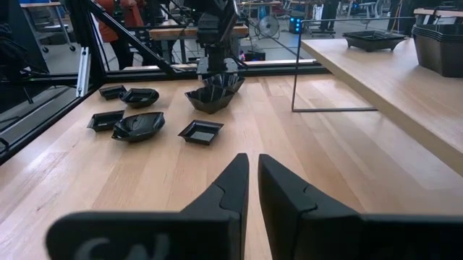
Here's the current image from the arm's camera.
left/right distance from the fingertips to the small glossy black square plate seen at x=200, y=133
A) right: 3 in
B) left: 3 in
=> B
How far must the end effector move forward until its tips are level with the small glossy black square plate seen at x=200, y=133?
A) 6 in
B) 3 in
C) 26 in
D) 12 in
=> D
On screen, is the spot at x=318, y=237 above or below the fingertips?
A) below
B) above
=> A
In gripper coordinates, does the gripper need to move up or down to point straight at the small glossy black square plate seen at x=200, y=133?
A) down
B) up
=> A
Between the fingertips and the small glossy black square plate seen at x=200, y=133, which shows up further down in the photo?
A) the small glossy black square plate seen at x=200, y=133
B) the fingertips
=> B
